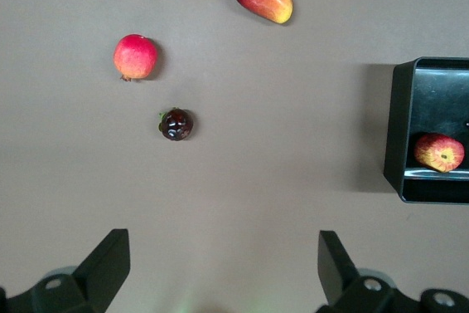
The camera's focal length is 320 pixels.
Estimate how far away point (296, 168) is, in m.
0.644
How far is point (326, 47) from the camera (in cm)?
60.3
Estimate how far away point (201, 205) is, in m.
0.667
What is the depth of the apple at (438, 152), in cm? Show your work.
True span ≈ 6.3 cm
Edges: (432, 168), (446, 135)
Span in pixels = √((446 − 432)² + (168 − 135)²) = 36 px
Distance from the camera = focal length × true span / span in pixels = 320 × 6.3 / 36 = 56.0 cm
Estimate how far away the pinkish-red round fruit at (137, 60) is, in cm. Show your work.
True span ≈ 7.6 cm
Edges: (125, 36), (145, 76)
Span in pixels = √((145 − 125)² + (76 − 36)²) = 45 px
Distance from the camera = focal length × true span / span in pixels = 320 × 7.6 / 45 = 54.0 cm
